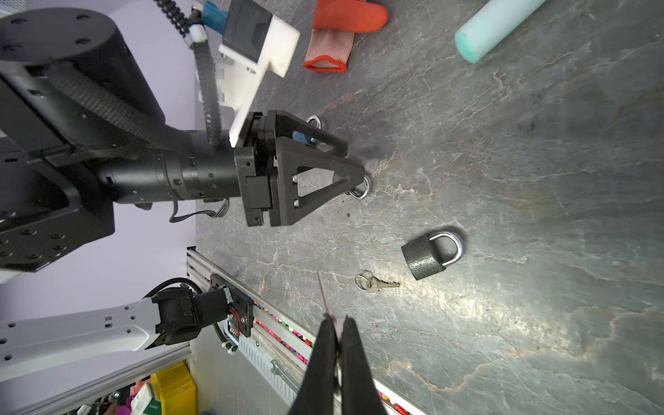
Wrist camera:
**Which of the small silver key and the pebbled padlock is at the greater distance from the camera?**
small silver key

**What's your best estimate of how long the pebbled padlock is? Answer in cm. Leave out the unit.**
5.0

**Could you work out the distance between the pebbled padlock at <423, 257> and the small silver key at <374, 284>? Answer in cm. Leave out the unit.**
7.1

